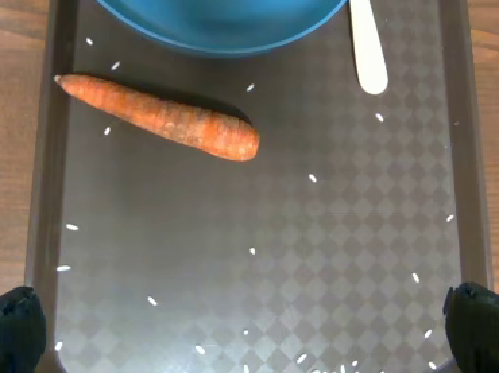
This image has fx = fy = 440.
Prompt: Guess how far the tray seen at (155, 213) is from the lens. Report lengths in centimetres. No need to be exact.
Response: roughly 28 centimetres

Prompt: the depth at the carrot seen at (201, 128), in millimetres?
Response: roughly 267 millimetres

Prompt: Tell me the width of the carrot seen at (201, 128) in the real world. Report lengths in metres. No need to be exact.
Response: roughly 0.02 metres

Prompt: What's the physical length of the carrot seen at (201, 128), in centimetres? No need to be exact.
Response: roughly 13 centimetres

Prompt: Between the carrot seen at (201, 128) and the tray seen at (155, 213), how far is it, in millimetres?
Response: roughly 62 millimetres

